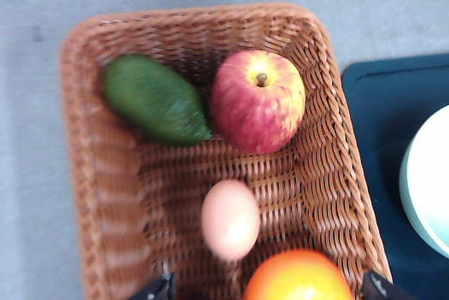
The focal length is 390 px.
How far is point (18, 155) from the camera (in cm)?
31.3
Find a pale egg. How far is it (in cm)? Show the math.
Location: (230, 218)
Opposite edges: (231, 179), (231, 261)
Apparent span = 261 − 179 = 82 px
Real span ≈ 6.1 cm
Distance = focal length × real span ÷ apparent span = 390 × 6.1 ÷ 82 = 29.0 cm
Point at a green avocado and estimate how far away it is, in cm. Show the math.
Location: (155, 100)
Opposite edges: (140, 128), (178, 74)
Apparent span = √((178 − 140)² + (128 − 74)²) = 66 px
Real span ≈ 4.8 cm
Distance = focal length × real span ÷ apparent span = 390 × 4.8 ÷ 66 = 28.4 cm
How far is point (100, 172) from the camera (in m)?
0.266
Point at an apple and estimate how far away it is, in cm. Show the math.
Location: (259, 102)
Opposite edges: (248, 152), (268, 52)
Apparent span = √((268 − 248)² + (152 − 52)²) = 102 px
Real span ≈ 7.4 cm
Distance = focal length × real span ÷ apparent span = 390 × 7.4 ÷ 102 = 28.3 cm
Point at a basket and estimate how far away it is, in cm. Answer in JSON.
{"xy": [118, 218], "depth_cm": 27.5}
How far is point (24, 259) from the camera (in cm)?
29.9
